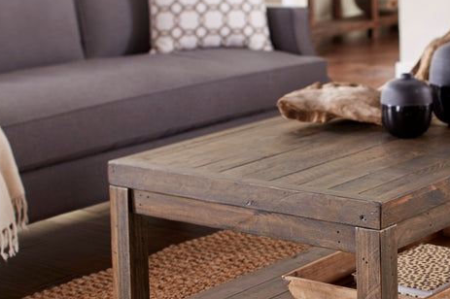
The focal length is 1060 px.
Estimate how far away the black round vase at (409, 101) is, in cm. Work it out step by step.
Endpoints: (406, 73), (406, 139)
True span ≈ 14.6 cm
Span in the image = 139 - 73 = 66 px
Distance from the camera = focal length × true span / span in the image = 1060 × 14.6 / 66 = 234.5 cm
